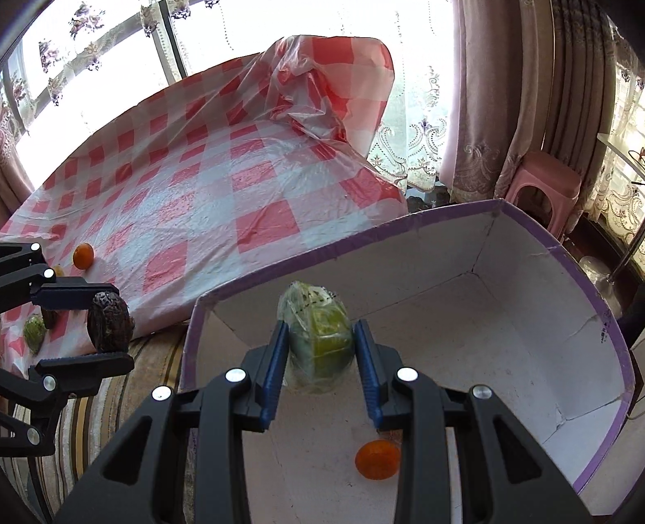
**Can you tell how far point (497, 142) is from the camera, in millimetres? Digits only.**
710

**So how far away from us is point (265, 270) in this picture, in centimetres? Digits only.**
18.5

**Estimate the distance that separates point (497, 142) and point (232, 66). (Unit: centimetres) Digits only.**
93.3

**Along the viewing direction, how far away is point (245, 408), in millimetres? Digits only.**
66

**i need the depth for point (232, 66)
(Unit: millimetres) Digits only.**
476

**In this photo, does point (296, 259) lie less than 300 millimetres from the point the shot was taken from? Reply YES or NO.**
YES

